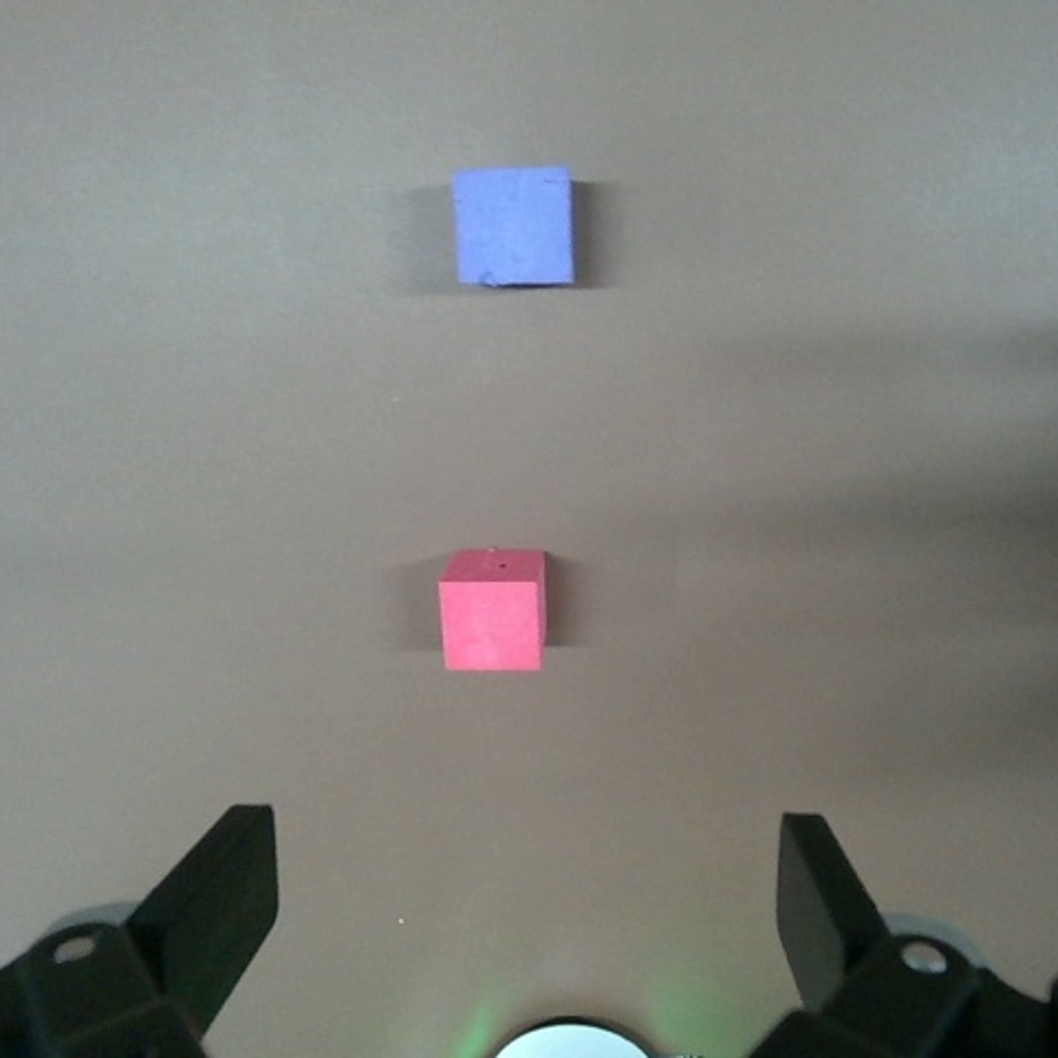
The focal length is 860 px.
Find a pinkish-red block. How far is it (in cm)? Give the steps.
Pixel: (492, 611)
Endpoints: (493, 549), (493, 671)
Size in the image = 671 − 549 = 122 px
True size ≈ 8.0 cm
Distance = focal length × true size / size in the image = 860 × 8.0 / 122 = 56.4 cm
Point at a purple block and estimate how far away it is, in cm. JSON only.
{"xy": [514, 228], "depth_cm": 45.6}
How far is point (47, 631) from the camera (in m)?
0.596
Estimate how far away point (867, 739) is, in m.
0.607
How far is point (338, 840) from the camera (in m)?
0.643
